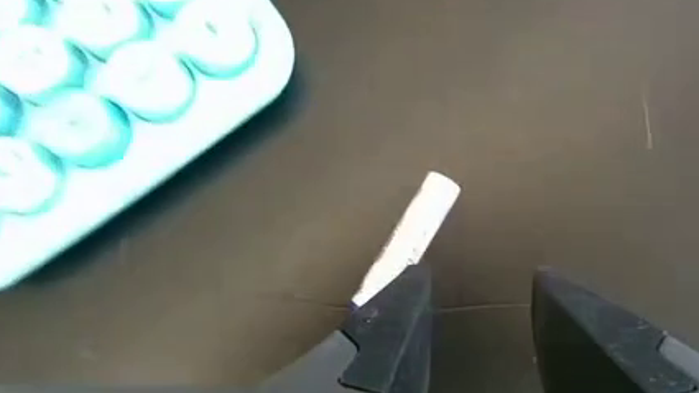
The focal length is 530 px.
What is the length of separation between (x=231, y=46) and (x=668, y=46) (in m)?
0.131

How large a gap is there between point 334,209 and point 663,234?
3.81 inches

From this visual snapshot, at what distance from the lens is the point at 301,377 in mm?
64

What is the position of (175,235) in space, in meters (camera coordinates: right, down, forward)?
(-0.050, 0.011, 0.161)

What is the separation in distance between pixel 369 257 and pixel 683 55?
0.114 metres

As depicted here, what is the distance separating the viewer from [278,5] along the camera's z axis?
0.554ft

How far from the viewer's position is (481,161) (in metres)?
0.154

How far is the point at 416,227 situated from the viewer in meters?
0.151

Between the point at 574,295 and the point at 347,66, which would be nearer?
the point at 574,295

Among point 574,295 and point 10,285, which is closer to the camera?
point 574,295

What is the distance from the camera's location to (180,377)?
15.6 cm

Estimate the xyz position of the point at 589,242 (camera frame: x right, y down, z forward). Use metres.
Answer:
(0.070, 0.013, 0.147)

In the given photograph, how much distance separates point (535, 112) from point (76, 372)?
151mm

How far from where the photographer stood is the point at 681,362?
60 mm

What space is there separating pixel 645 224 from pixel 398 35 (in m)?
0.093

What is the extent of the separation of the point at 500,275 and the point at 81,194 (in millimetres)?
117

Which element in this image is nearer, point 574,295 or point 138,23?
point 574,295

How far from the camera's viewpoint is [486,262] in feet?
0.493

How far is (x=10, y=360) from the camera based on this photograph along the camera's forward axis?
0.162 m

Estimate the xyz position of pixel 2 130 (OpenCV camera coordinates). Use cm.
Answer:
(-9.0, -1.7, 15.1)

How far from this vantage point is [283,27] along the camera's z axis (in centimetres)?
15.5
